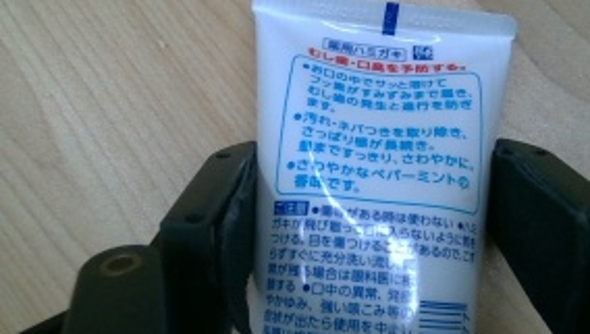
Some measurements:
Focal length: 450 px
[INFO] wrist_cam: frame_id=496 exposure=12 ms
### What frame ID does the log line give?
496

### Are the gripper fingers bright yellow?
No, the gripper fingers are black.

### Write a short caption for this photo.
White toothpaste tube between black gripper fingers

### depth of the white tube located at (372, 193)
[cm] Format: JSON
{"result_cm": 8}

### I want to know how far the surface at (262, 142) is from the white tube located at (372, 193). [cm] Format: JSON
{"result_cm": 2}

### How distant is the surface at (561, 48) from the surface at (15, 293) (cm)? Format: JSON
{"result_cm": 15}

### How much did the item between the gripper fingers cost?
Can't tell from the photo

